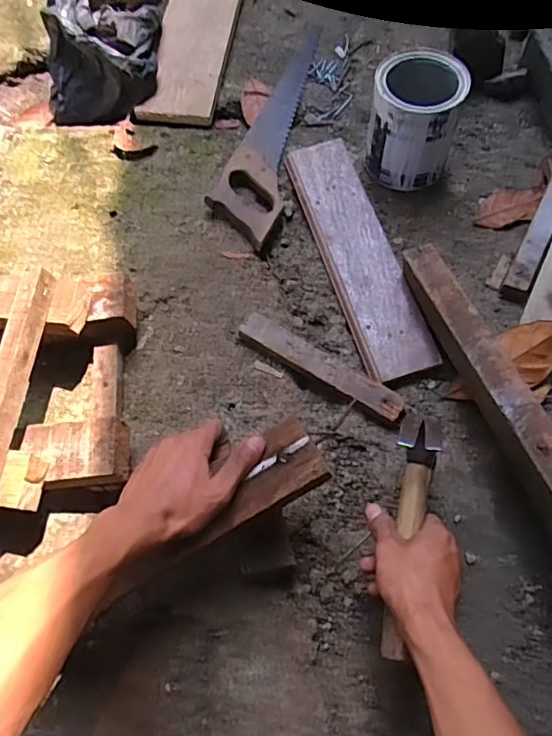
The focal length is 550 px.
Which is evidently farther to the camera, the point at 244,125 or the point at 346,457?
the point at 244,125

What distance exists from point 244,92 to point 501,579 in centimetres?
73.0

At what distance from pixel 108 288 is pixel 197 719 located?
0.451 metres

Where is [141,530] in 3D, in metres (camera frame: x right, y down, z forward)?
(-0.101, 0.122, 0.414)

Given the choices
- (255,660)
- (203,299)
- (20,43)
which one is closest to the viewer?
(255,660)

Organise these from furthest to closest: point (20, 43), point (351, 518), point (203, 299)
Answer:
point (20, 43)
point (203, 299)
point (351, 518)

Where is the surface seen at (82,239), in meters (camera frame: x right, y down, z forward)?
(-0.255, -0.169, 0.728)

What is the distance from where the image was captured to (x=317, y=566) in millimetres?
579

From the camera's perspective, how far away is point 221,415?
24.92 inches

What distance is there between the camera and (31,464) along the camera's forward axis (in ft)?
1.736

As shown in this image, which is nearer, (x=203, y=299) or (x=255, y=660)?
(x=255, y=660)

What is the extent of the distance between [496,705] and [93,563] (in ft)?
0.899

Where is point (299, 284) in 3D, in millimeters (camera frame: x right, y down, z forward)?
(30, -106, 705)

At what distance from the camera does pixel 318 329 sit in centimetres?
68.5

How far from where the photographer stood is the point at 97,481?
54.5 centimetres

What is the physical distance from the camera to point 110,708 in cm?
53.8

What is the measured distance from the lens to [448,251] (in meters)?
0.703

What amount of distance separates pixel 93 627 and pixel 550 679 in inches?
17.73

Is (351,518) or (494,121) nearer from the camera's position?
(351,518)

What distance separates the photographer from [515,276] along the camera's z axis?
65.6 centimetres

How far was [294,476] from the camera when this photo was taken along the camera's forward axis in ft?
1.557

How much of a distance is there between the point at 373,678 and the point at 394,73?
662 mm

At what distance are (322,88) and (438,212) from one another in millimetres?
277
